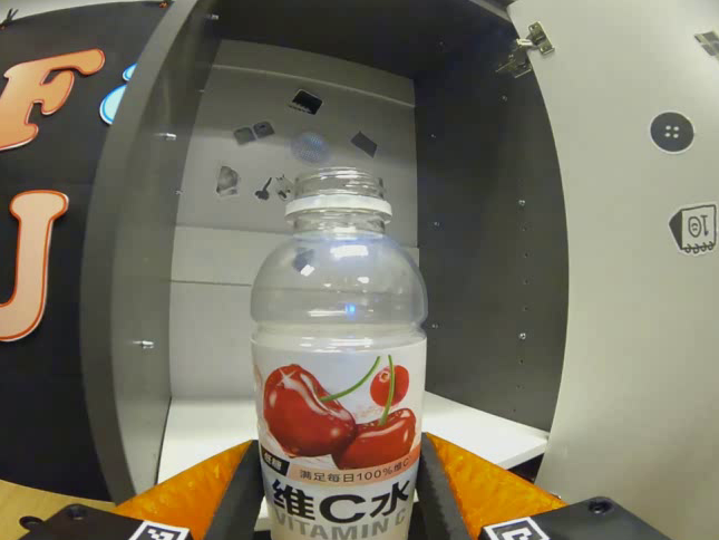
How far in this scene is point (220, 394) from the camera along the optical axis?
41.6 centimetres

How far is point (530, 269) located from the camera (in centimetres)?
35.1

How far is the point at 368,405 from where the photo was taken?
3.86 inches

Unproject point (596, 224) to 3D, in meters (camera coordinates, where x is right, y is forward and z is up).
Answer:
(0.215, 0.269, 0.048)

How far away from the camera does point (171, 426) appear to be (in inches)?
11.36

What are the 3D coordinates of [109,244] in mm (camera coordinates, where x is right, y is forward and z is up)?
(-106, 125, 13)

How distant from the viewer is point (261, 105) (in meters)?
0.475

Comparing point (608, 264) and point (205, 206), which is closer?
point (608, 264)

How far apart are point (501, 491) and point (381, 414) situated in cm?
5.0

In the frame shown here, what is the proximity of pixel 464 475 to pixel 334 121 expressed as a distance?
0.555m

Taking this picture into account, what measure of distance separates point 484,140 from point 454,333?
295 millimetres

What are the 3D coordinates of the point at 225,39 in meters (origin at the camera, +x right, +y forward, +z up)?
(-0.217, 0.456, 0.450)

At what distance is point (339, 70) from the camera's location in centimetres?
53.8

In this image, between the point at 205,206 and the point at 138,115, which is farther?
the point at 205,206

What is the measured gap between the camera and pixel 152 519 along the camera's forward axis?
0.064 meters

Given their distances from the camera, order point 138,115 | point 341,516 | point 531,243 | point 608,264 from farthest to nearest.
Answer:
point 531,243
point 608,264
point 138,115
point 341,516

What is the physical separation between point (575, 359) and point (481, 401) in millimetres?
154

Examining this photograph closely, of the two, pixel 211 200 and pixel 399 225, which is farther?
pixel 399 225

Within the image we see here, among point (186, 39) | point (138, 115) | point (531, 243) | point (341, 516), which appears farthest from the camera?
point (531, 243)

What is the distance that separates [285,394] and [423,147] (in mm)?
553

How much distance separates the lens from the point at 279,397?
10.0 centimetres

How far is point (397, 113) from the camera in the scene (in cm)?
57.7
